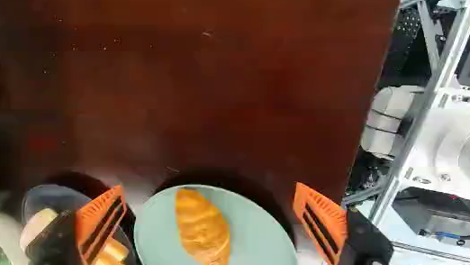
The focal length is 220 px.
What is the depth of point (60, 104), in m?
0.317
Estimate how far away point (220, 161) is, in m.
0.283
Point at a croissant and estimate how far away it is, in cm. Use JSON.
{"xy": [203, 231], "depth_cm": 27.4}
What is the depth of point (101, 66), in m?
0.279
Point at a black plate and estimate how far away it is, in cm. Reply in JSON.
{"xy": [57, 199], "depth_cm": 38.4}
